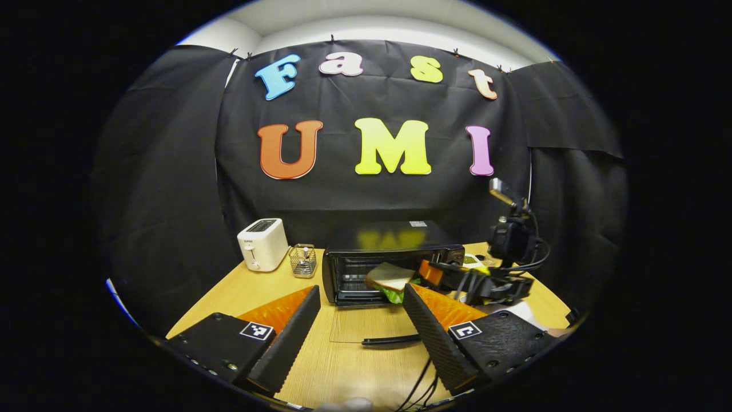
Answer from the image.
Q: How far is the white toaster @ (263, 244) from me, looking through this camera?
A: approx. 0.490 metres
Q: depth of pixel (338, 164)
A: approx. 0.717 metres
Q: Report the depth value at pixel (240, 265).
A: approx. 0.534 metres
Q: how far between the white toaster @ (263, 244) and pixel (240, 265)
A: approx. 0.192 metres
